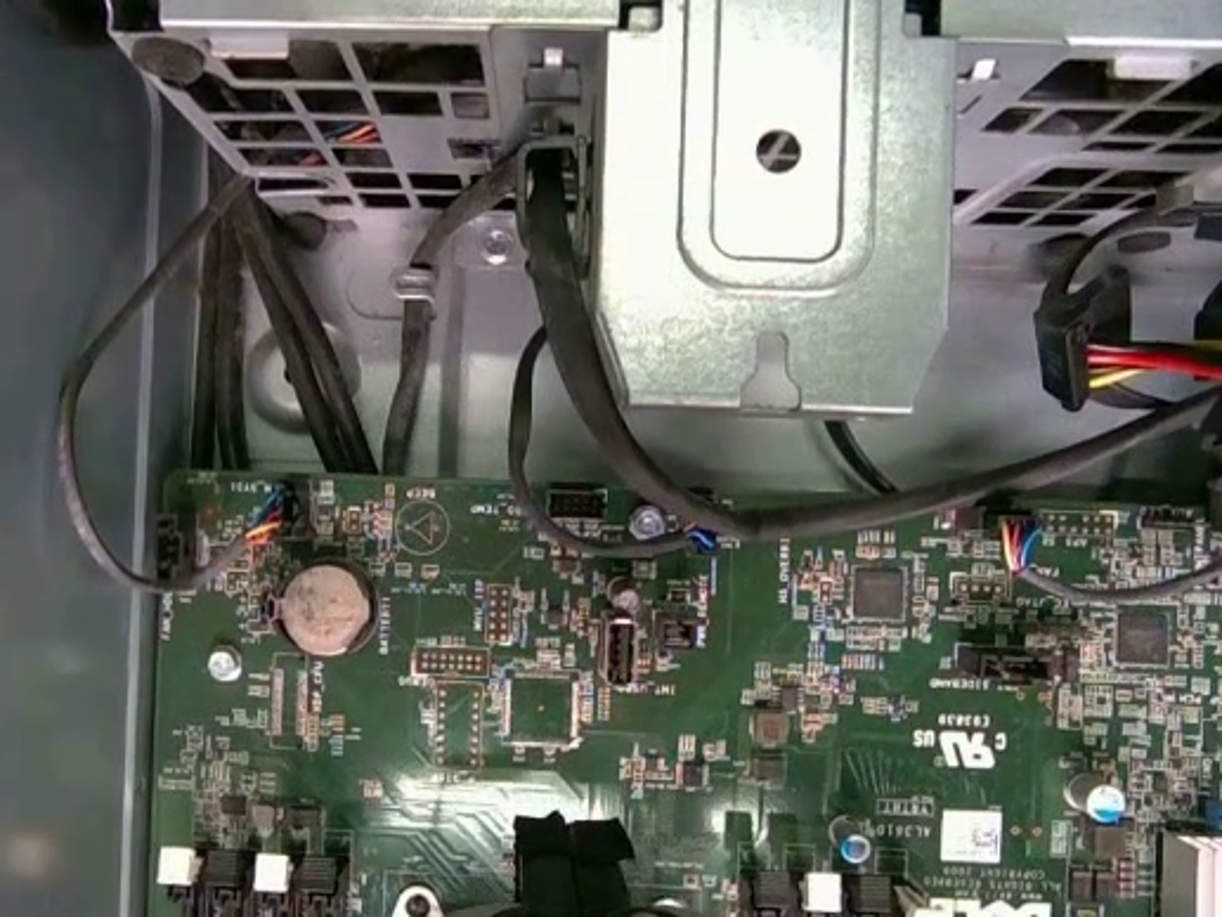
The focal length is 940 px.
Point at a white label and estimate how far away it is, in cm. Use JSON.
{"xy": [967, 833], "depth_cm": 20.5}
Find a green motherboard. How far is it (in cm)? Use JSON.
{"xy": [868, 710], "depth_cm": 20.7}
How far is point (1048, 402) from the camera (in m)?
0.219
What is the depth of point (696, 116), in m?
0.128
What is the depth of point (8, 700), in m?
0.160
